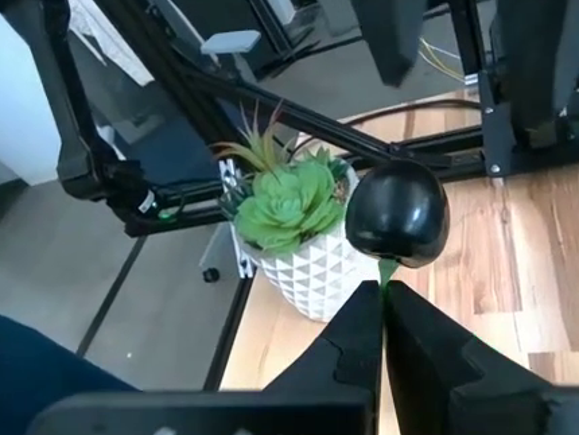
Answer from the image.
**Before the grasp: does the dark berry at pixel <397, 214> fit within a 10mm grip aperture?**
Nope

